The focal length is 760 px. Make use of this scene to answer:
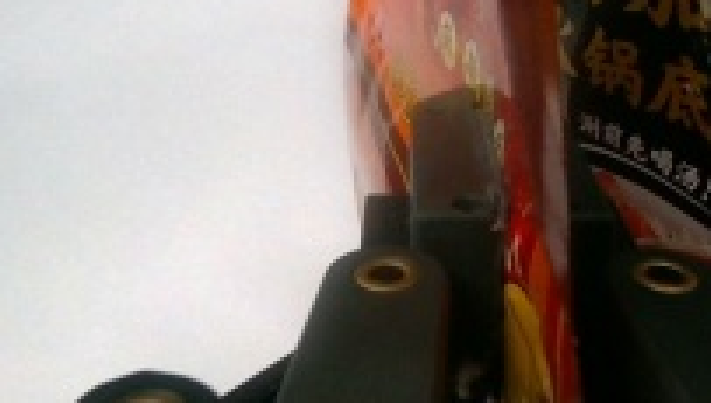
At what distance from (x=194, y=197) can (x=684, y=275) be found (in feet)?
1.149

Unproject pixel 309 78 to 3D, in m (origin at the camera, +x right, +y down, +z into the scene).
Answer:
(-0.026, -0.072, 0.444)

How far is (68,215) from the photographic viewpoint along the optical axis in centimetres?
42.5

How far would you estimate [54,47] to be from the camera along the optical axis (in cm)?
56.5

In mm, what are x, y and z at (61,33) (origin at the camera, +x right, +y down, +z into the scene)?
(-222, -128, 581)

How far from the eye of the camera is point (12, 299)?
392 millimetres

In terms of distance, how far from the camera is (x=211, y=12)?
1.751 feet

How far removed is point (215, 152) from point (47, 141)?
128 millimetres

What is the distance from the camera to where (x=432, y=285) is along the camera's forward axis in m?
0.072

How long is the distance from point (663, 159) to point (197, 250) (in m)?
0.261

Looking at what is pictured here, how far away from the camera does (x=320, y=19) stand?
1.597ft

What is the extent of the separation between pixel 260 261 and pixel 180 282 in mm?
40

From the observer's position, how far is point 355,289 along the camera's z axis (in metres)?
0.073

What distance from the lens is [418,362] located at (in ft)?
0.206

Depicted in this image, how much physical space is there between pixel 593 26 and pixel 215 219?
0.263m

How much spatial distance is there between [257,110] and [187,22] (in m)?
0.136

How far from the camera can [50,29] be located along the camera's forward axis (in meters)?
0.589

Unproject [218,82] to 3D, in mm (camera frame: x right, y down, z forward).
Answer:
(-83, -74, 471)
